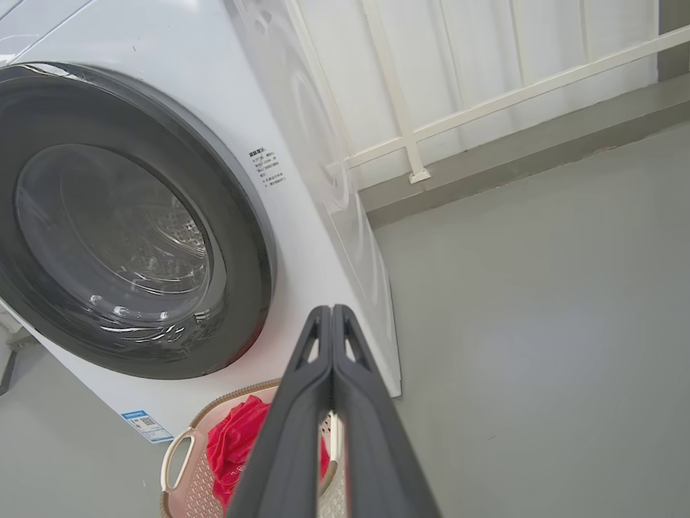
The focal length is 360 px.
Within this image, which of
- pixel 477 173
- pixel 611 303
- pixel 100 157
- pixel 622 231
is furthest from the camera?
pixel 477 173

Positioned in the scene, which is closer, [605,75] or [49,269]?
[49,269]

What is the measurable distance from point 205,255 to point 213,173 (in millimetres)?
182

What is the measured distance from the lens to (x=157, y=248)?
0.536 metres

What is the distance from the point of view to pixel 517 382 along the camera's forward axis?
1.876ft

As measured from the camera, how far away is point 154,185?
0.459 metres

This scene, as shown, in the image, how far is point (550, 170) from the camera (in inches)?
43.12

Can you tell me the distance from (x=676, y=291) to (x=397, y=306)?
1.602 feet

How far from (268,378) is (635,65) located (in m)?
1.483

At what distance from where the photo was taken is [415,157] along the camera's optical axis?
1186 millimetres

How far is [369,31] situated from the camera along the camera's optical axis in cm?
104.8

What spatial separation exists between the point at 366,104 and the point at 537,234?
2.161 ft

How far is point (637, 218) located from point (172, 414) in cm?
104.6

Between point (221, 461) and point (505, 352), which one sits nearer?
point (221, 461)

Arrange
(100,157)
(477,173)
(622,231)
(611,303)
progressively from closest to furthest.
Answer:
(100,157) → (611,303) → (622,231) → (477,173)

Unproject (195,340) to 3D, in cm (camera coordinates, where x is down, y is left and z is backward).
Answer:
(12.6, 23.2, -53.2)

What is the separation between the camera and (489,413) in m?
0.549

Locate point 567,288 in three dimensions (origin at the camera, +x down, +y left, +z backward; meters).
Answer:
(0.054, -0.415, -0.690)

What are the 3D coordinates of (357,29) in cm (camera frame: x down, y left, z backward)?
(-68.8, -3.6, -104.7)

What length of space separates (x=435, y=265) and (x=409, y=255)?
10.7cm

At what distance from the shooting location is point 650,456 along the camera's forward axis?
1.392 ft

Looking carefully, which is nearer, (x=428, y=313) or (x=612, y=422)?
(x=612, y=422)

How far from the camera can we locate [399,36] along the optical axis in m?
1.074
